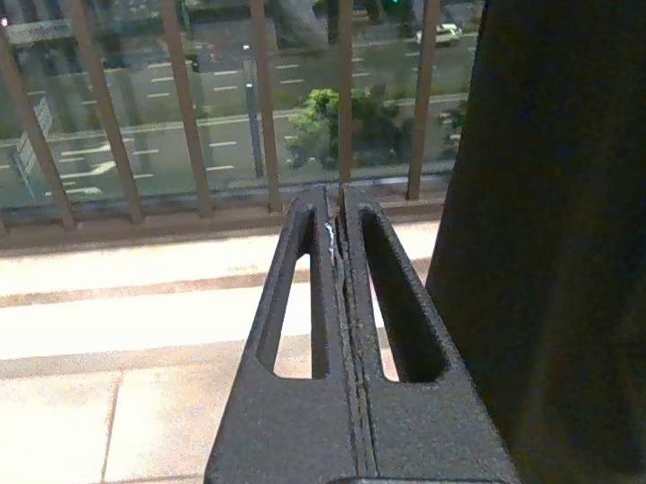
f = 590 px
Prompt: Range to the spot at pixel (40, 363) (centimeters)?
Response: 113.1 centimeters or so.

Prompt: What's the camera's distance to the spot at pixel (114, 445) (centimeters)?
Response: Looks like 105.7 centimeters.

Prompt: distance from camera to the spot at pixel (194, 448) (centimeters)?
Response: Roughly 105.5 centimeters.

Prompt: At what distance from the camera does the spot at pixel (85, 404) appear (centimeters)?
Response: Approximately 111.7 centimeters.

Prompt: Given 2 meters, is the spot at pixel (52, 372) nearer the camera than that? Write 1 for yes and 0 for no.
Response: 1

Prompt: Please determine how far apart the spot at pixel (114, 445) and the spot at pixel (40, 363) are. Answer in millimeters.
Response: Roughly 234 millimeters.

